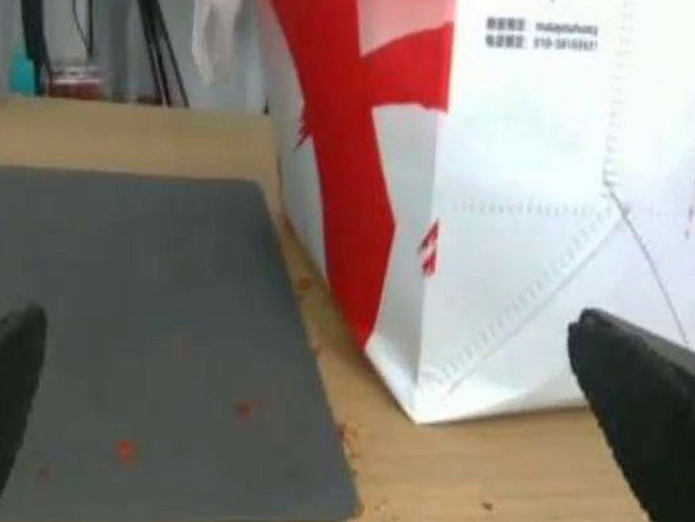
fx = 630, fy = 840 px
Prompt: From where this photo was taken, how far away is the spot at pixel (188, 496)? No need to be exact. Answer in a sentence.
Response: The distance from the camera to the spot at pixel (188, 496) is 27 centimetres.

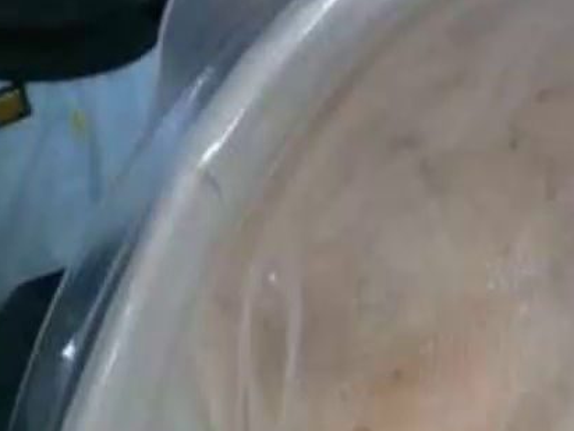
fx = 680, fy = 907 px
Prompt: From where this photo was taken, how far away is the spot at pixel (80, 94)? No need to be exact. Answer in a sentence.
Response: The distance from the camera to the spot at pixel (80, 94) is 80 centimetres.

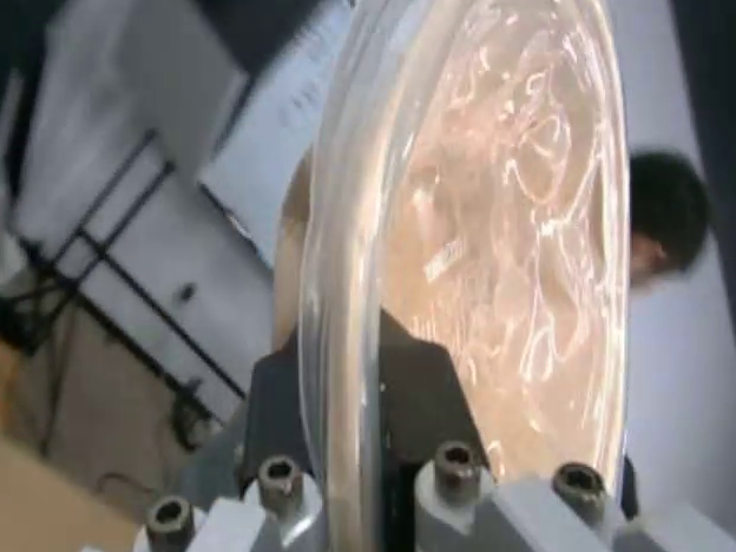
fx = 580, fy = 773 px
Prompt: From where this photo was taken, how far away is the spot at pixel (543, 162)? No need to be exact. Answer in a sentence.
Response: The distance from the camera to the spot at pixel (543, 162) is 21 centimetres.

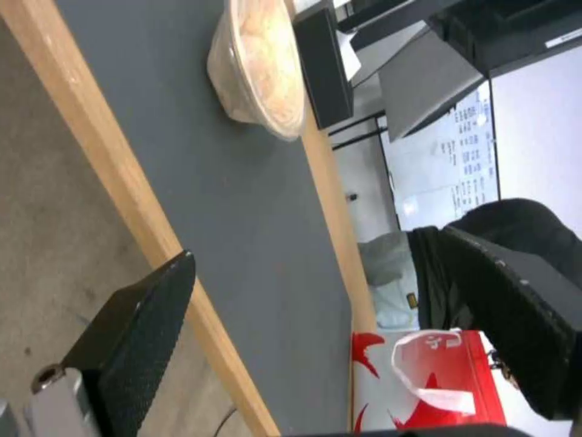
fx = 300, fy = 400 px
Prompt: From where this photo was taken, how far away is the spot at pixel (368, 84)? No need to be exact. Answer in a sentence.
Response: The distance from the camera to the spot at pixel (368, 84) is 271 centimetres.

